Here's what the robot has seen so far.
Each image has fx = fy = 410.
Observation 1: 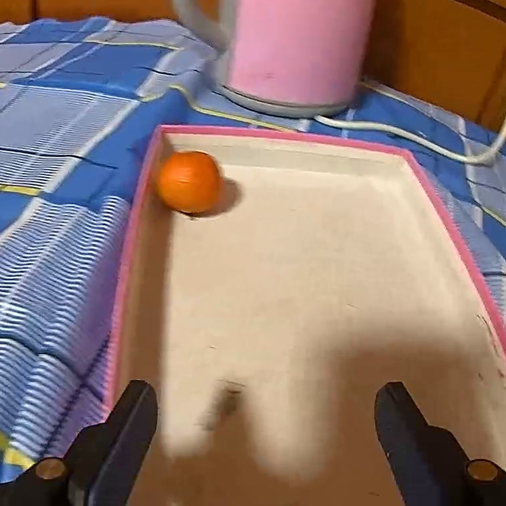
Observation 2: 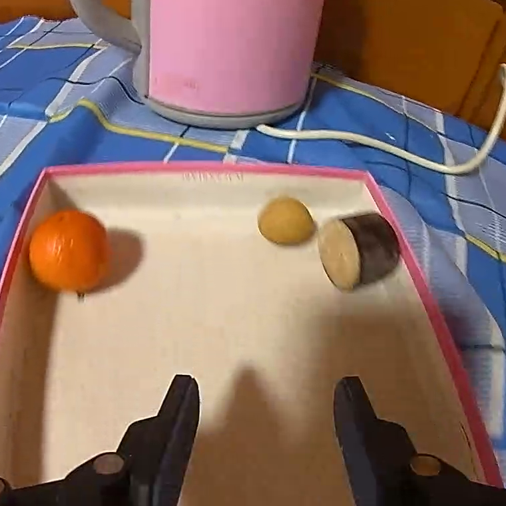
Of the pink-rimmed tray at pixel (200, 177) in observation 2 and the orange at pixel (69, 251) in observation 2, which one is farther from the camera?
The pink-rimmed tray.

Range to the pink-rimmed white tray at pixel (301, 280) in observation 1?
About 22.7 centimeters.

